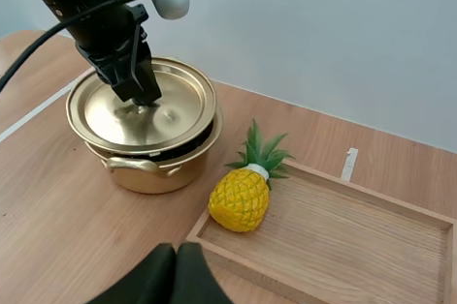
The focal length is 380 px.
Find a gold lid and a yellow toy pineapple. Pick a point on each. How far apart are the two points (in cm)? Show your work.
Gold lid: pixel (119, 127), depth: about 40.0 cm
Yellow toy pineapple: pixel (239, 199), depth: about 37.3 cm
Difference in the image plane: about 14.6 cm
Depth difference = 40.0 - 37.3 = 2.7 cm
Total distance = sqrt(difference in the image plane^2 + depth difference^2) = sqrt(14.6^2 + 2.7^2) = 14.8 cm
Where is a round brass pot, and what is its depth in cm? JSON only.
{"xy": [142, 175], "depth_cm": 41.1}
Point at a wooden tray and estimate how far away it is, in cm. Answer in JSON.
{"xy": [366, 258], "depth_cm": 39.5}
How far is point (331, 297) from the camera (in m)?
0.347
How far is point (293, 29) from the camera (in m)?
0.516
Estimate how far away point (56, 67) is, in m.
0.645
